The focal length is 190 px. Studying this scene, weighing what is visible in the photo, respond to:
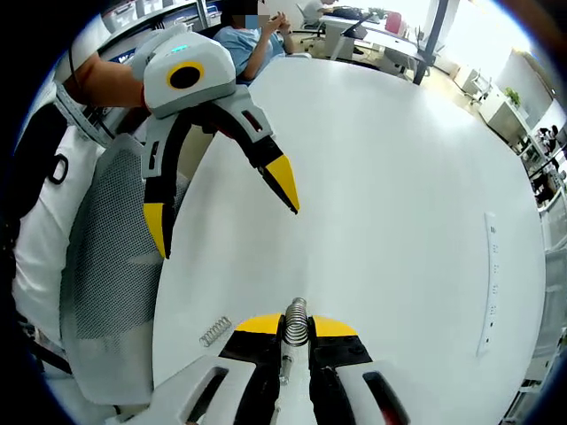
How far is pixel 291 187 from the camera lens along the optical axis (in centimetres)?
14.7

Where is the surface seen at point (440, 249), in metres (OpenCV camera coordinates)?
(0.229, 0.036, 0.221)

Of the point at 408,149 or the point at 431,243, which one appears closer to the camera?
the point at 431,243

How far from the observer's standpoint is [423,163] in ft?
0.885

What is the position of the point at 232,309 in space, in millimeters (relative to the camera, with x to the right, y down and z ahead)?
(-74, 104, 210)

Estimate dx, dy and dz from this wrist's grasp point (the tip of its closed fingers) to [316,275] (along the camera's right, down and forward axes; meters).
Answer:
(0.026, -0.001, 0.095)

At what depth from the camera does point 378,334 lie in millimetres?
192

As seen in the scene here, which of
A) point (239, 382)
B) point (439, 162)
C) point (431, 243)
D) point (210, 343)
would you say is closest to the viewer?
point (239, 382)

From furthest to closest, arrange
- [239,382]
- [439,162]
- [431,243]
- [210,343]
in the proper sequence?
[439,162]
[431,243]
[210,343]
[239,382]

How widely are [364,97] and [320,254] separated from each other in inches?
14.40

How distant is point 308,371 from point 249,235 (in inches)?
7.64

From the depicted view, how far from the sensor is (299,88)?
34.4cm

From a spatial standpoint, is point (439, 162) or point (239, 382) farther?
point (439, 162)

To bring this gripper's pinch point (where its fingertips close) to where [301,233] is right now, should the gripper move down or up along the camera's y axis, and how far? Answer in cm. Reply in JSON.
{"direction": "up", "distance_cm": 5.2}

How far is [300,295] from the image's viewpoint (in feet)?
0.703

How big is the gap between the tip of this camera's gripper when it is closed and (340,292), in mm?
105

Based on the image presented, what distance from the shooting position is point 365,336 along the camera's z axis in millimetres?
193

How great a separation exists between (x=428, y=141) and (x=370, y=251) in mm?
288

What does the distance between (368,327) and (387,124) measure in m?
0.359

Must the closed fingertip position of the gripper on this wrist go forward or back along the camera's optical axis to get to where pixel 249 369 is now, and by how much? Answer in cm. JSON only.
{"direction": "back", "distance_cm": 7.5}

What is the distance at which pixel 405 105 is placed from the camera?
32.6 centimetres

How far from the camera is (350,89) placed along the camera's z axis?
0.341m

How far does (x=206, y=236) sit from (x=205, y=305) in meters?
0.093

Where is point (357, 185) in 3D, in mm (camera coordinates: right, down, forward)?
(96, -59, 257)

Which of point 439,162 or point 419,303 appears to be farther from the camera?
point 439,162

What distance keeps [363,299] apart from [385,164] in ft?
0.695

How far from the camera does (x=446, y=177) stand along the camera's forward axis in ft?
0.854
